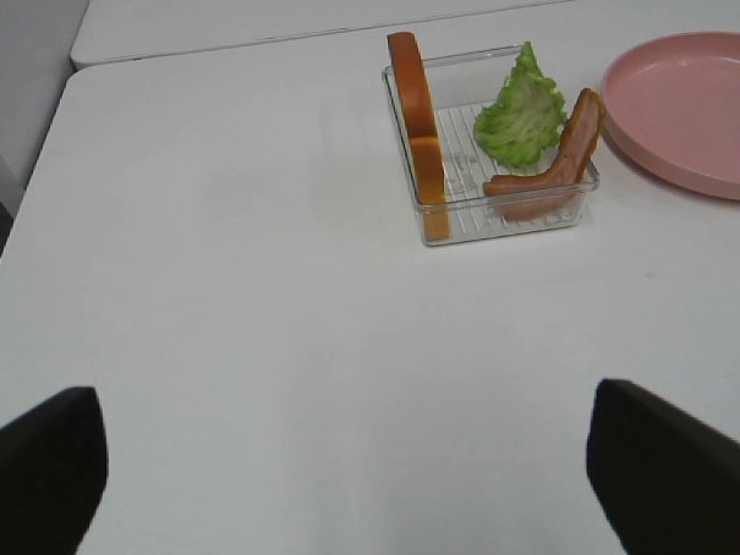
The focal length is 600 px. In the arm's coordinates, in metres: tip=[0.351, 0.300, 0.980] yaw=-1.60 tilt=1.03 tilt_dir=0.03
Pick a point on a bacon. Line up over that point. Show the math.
Bacon: at (584, 127)
Spot straight below the gripper: below the picture
Gap right in the picture ≈ 0.166 m
Gap up in the picture ≈ 0.312 m
Picture right, in the arm's axes = (cos(yaw), sin(yaw)) = (cos(-1.60), sin(-1.60)) = (-0.029, -1.000)
Picture up, in the arm's axes = (-sin(yaw), cos(yaw)) = (1.000, -0.029)
Move = gap right × picture right + gap up × picture up = 0.166 × (-0.029, -1.000) + 0.312 × (1.000, -0.029) = (0.307, -0.175) m
Target = tip + move = (0.351, 0.300) + (0.307, -0.175) = (0.658, 0.125) m
Distance to move = √(0.307² + (-0.175)²) = 0.353 m
Lined up before moving (within 0.02 m)? 0.353 ≥ 0.02, so no
